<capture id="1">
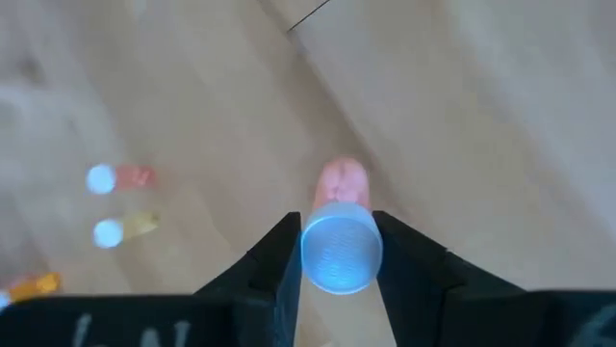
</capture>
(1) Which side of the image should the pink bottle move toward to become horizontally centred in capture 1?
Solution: right
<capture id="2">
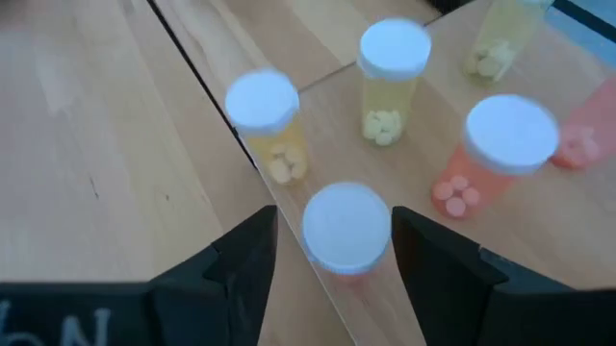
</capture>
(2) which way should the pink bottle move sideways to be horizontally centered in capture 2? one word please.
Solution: left
